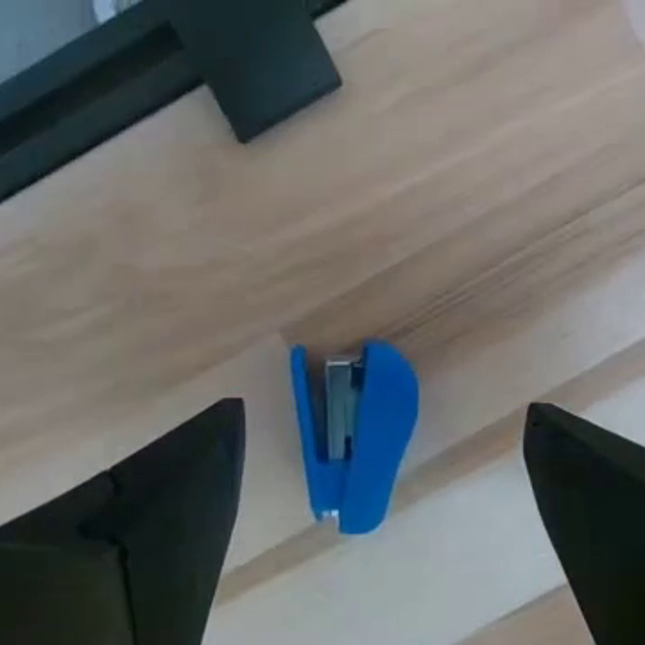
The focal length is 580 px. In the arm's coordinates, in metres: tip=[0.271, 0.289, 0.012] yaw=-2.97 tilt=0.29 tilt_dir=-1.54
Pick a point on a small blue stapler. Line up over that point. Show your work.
Small blue stapler: pixel (355, 436)
Going straight down, the gripper lands at: (383, 416)
Error right in the image ≈ -0.005 m
Error up in the image ≈ -0.004 m
Image right, in the arm's axes = (cos(yaw), sin(yaw)) = (cos(-2.97), sin(-2.97)) = (-0.985, -0.171)
Image up, in the arm's axes = (-sin(yaw), cos(yaw)) = (0.171, -0.985)
Move = error right * image right + error up * image up = -0.005 * (-0.985, -0.171) + (-0.004) * (0.171, -0.985) = (0.004, 0.005) m
Target = tip + move = (0.271, 0.289) + (0.004, 0.005) = (0.275, 0.294) m
Distance to move = sqrt(0.004^2 + 0.005^2) = 0.006 m
Lined up already (within 0.02 m)? 0.006 < 0.02, so yes
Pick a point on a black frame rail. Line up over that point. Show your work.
Black frame rail: pixel (27, 124)
Going straight down, the gripper lands at: (383, 416)
Error right in the image ≈ -0.073 m
Error up in the image ≈ 0.058 m
Image right, in the arm's axes = (cos(yaw), sin(yaw)) = (cos(-2.97), sin(-2.97)) = (-0.985, -0.171)
Image up, in the arm's axes = (-sin(yaw), cos(yaw)) = (0.171, -0.985)
Move = error right * image right + error up * image up = -0.073 * (-0.985, -0.171) + 0.058 * (0.171, -0.985) = (0.082, -0.045) m
Target = tip + move = (0.271, 0.289) + (0.082, -0.045) = (0.353, 0.244) m
Distance to move = sqrt(0.082^2 + (-0.045)^2) = 0.094 m
Lined up already (within 0.02 m)? 0.094 >= 0.02, so no
